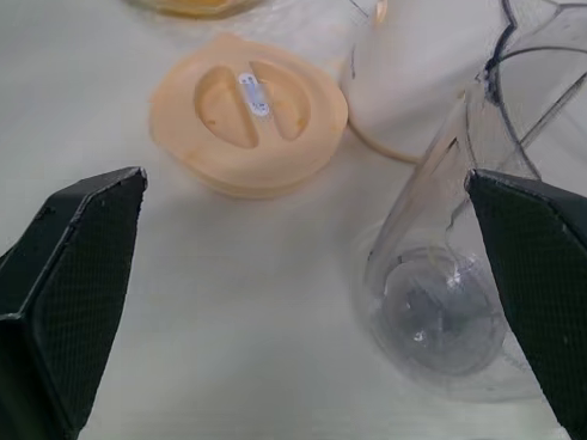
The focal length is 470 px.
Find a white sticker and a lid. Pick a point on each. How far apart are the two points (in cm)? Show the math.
White sticker: pixel (254, 91), depth ~ 32.4 cm
Lid: pixel (254, 118), depth ~ 31.2 cm
Difference across the image ~ 2.0 cm
Depth difference = 32.4 - 31.2 = 1.2 cm
Straight-line distance = sqrt(difference across the image**2 + depth difference**2) = sqrt(2.0**2 + 1.2**2) = 2.3 cm
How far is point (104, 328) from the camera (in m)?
0.077
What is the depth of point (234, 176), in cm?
29.1
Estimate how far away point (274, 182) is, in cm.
29.4
